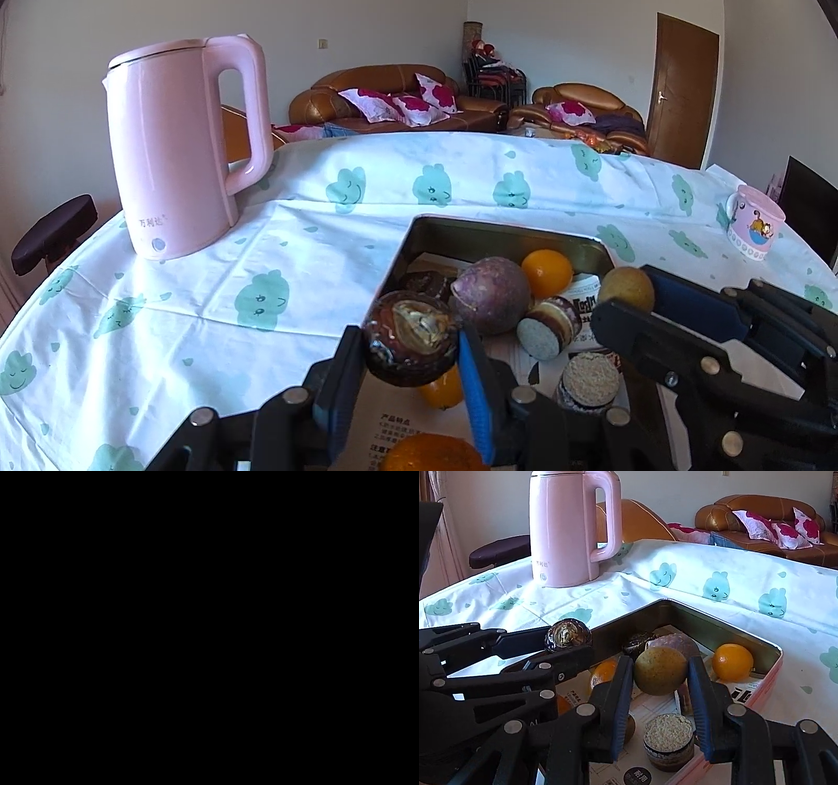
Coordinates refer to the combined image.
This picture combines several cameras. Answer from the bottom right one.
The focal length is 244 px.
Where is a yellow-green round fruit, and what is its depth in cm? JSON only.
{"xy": [660, 670], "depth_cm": 11.2}
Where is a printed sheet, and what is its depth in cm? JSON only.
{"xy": [631, 779], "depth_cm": 13.3}
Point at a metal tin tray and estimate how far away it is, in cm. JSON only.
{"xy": [735, 633], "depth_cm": 22.7}
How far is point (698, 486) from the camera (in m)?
2.37
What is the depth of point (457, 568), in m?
1.56
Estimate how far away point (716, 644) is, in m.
0.25
